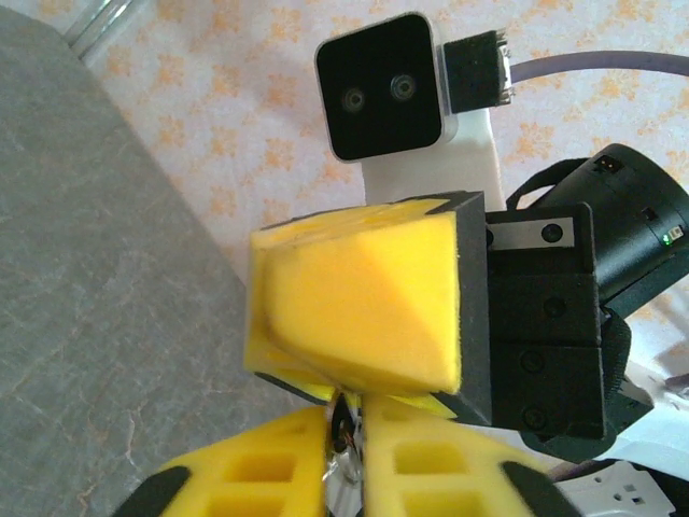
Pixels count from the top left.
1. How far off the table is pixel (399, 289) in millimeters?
300 millimeters
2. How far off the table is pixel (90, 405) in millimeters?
0 millimeters
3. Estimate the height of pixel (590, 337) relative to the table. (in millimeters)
325 millimeters
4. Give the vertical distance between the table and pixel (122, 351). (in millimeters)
0 millimeters
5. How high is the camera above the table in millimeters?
314 millimeters
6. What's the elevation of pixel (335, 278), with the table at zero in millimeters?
293 millimeters
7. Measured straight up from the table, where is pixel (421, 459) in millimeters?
288 millimeters
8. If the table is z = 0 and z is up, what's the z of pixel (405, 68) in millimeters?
329 millimeters
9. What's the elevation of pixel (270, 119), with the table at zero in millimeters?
178 millimeters
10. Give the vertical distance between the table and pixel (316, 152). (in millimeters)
207 millimeters
